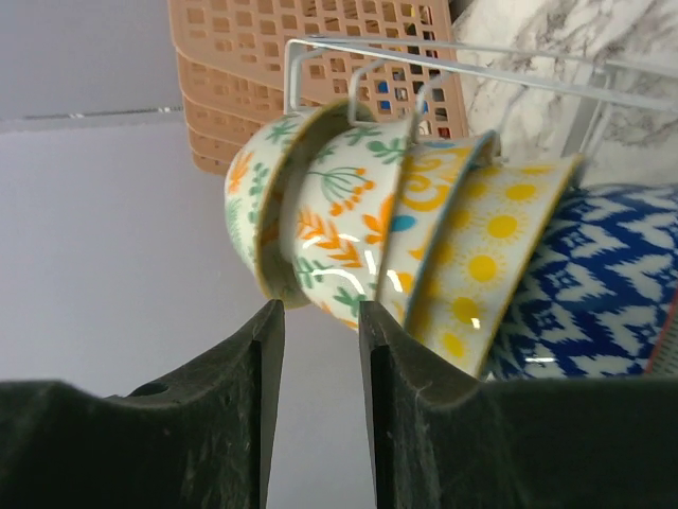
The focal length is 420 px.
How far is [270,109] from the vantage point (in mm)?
450

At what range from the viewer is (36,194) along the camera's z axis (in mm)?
592

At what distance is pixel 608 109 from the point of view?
276 millimetres

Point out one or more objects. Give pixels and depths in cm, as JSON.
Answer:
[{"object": "bowls", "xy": [351, 228], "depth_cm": 17.0}, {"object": "dish rack", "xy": [424, 44], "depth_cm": 41.5}]

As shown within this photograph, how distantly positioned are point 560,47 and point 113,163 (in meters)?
0.597

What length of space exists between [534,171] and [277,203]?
0.107 meters

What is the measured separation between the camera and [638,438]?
0.105ft

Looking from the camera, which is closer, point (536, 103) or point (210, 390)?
point (210, 390)

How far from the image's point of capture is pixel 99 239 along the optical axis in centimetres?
60.8

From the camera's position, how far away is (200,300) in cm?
63.9

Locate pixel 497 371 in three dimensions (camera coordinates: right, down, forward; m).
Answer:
(0.062, 0.046, 0.166)

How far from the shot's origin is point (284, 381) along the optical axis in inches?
26.07

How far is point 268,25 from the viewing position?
1.227 ft

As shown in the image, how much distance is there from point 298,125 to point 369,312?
102 millimetres

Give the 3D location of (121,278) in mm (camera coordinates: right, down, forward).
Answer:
(-324, 32, 611)

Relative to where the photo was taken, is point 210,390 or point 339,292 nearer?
point 210,390

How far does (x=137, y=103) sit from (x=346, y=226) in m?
0.563

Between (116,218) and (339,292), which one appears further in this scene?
(116,218)
